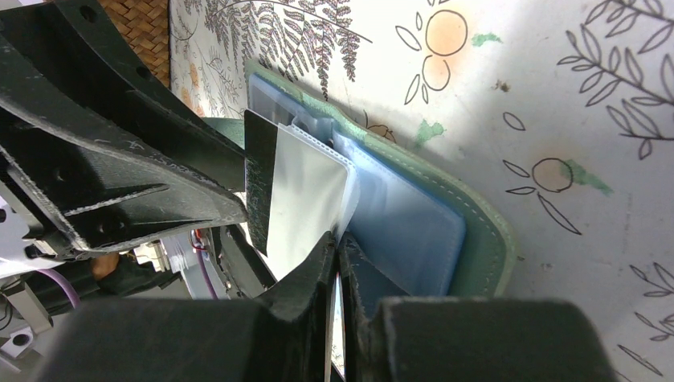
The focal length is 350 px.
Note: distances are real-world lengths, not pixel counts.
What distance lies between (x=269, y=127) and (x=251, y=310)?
0.12 m

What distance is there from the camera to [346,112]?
0.13m

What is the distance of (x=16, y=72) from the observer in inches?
5.07

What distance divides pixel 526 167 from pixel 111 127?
15.2 centimetres

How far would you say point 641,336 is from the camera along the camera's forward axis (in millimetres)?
70

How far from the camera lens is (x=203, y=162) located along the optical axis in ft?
0.57

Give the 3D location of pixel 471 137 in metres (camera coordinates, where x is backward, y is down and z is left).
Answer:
(-0.089, -0.014, -0.035)

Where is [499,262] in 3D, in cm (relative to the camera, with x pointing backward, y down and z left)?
(-8.6, 1.8, -4.1)

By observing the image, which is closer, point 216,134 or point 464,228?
point 464,228

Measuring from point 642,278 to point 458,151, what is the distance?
48 mm

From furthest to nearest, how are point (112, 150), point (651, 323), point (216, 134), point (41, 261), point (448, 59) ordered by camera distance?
1. point (41, 261)
2. point (216, 134)
3. point (112, 150)
4. point (448, 59)
5. point (651, 323)

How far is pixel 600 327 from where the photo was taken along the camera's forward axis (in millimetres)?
76

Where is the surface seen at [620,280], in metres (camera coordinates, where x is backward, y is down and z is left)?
(-0.070, 0.018, -0.058)

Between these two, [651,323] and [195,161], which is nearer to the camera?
[651,323]

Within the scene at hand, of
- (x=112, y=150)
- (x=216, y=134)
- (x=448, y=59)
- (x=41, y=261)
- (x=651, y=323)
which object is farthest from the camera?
(x=41, y=261)

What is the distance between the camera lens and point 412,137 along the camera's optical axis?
4.19 inches

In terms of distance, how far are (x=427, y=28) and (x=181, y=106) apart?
128mm

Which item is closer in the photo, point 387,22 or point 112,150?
point 387,22

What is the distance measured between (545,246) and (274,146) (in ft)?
0.35

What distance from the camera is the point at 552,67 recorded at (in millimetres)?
70

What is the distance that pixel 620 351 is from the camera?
0.243ft

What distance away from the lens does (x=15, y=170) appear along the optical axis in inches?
5.69

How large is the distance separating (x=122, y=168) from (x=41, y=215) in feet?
0.16
